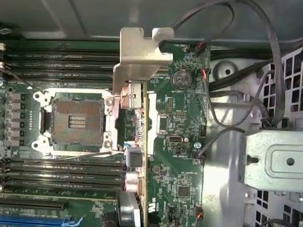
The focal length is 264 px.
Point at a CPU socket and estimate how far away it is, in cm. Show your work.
Location: (76, 121)
Opposite edges: (41, 120), (115, 123)
Apparent size = √((115 − 41)² + (123 − 120)²) = 74 px
Physical size ≈ 8.5 cm
Depth = focal length × physical size / apparent size = 264 × 8.5 / 74 = 30.3 cm
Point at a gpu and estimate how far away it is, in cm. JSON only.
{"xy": [131, 185], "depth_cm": 15.5}
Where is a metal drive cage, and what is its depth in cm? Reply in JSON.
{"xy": [283, 158], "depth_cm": 20.8}
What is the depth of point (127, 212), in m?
0.137
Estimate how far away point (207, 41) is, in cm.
27.4
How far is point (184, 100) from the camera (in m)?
0.290
